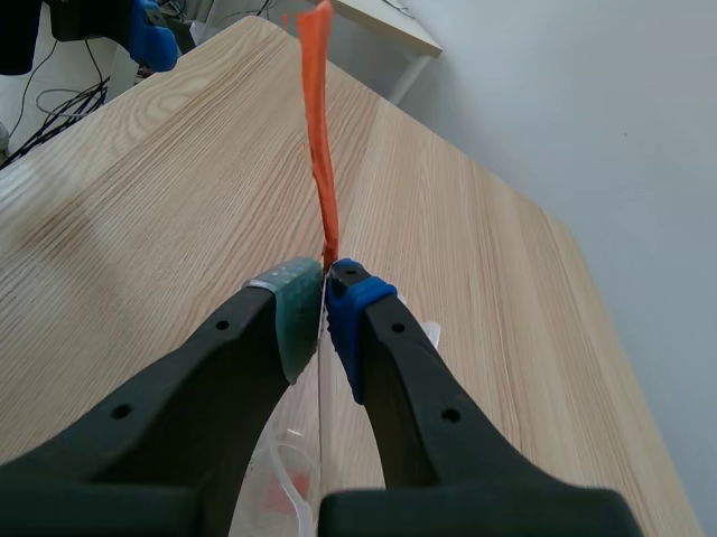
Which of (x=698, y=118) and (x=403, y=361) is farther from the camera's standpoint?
(x=698, y=118)

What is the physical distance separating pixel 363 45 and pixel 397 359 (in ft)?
4.271

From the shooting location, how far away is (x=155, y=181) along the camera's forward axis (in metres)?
0.298

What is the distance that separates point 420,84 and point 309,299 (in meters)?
1.161

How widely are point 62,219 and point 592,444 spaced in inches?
17.07

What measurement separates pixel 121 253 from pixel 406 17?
1079mm

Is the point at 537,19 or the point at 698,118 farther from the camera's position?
the point at 537,19

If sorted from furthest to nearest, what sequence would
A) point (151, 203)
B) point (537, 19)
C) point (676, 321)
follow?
point (537, 19), point (676, 321), point (151, 203)

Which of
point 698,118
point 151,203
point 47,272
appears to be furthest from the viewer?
point 698,118

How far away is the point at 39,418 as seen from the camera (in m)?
0.180

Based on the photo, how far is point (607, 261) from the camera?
877 mm

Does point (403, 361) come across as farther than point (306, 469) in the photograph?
No

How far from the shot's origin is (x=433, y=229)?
47.0 centimetres

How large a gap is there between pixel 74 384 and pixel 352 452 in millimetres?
145

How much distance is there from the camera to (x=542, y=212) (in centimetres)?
71.4

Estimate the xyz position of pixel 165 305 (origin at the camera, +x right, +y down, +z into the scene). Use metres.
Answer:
(-0.112, 0.022, 0.244)

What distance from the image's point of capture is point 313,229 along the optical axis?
359 millimetres

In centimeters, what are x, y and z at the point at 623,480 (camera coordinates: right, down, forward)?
(22.1, 18.4, 37.1)

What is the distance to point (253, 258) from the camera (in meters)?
0.303

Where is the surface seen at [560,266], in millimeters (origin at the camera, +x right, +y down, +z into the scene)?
(271, 1, 606)

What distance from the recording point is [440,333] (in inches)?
14.29

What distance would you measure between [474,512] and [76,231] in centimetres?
26.8

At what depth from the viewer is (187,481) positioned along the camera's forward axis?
7.0 centimetres
